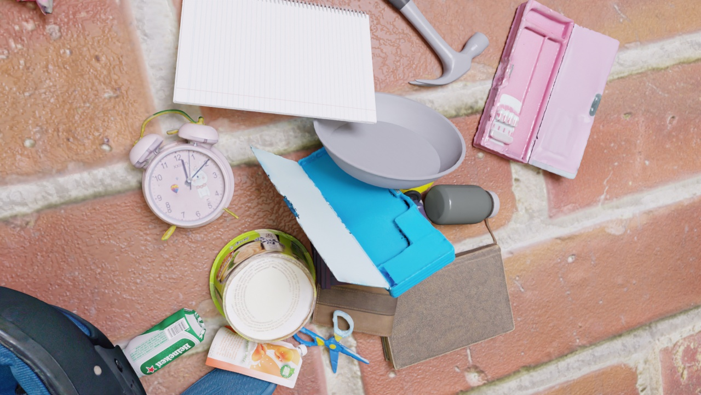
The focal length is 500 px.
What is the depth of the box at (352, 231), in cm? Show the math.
Edges: (265, 151), (396, 297)
Real size: about 24.3 cm
Size in the image = sqrt((396 - 265)^2 + (297 - 151)^2) = 196 px
Depth = focal length * real size / size in the image = 500 * 24.3 / 196 = 62.0 cm
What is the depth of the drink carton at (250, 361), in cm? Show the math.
Edges: (211, 343), (300, 367)
Real size: about 12.5 cm
Size in the image = sqrt((300 - 211)^2 + (367 - 343)^2) = 92 px
Depth = focal length * real size / size in the image = 500 * 12.5 / 92 = 67.9 cm
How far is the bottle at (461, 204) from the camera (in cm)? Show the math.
Edges: (423, 204), (499, 204)
Real size: about 11.4 cm
Size in the image = 499 - 423 = 76 px
Depth = focal length * real size / size in the image = 500 * 11.4 / 76 = 75.0 cm
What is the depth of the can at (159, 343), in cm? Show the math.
Edges: (129, 363), (202, 318)
Real size: about 11.3 cm
Size in the image = sqrt((202 - 129)^2 + (363 - 318)^2) = 86 px
Depth = focal length * real size / size in the image = 500 * 11.3 / 86 = 65.7 cm
